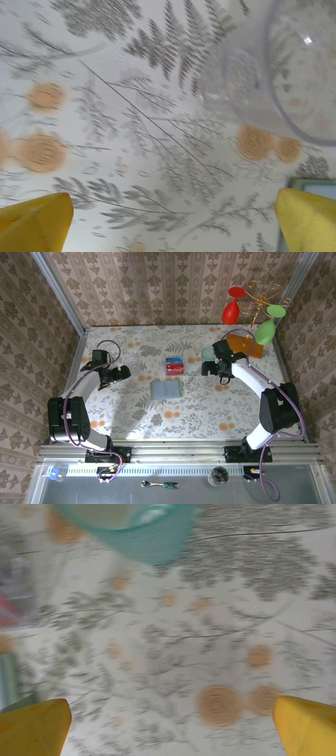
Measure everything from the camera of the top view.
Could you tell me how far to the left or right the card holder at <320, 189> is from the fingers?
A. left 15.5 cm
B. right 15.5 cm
B.
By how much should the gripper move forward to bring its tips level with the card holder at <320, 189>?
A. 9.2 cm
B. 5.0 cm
A.
